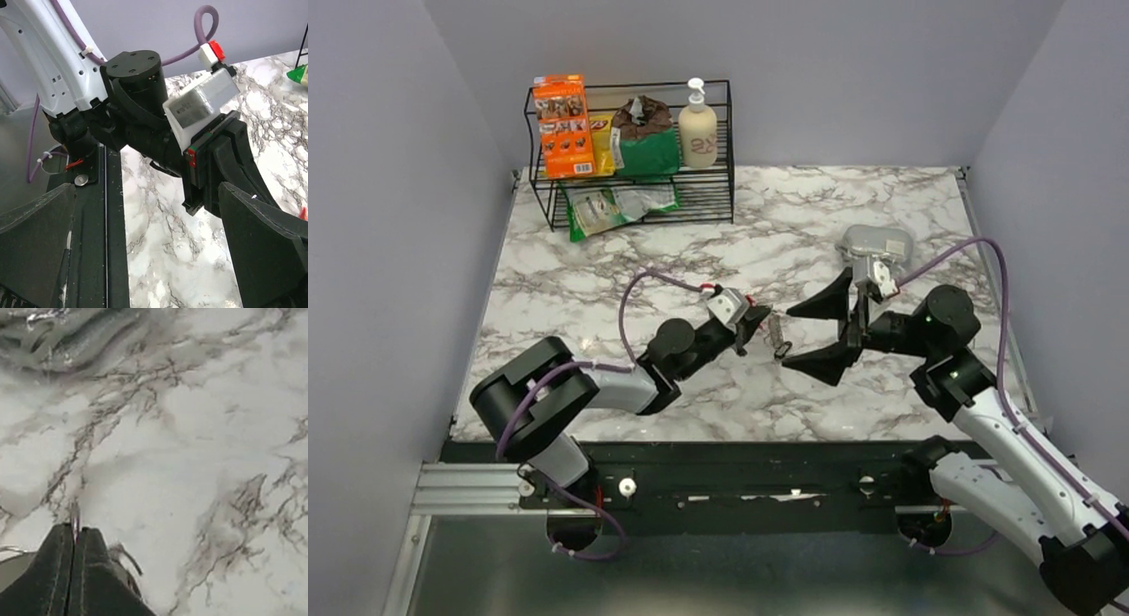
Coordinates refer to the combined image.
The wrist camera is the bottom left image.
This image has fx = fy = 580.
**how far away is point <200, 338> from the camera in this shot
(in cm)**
about 50.1 cm

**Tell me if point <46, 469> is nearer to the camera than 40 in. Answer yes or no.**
yes

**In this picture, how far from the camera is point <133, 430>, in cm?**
about 41.1 cm

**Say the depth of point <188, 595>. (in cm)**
about 32.2 cm

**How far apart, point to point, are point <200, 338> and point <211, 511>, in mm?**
about 190 mm

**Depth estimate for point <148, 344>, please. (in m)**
about 0.489 m

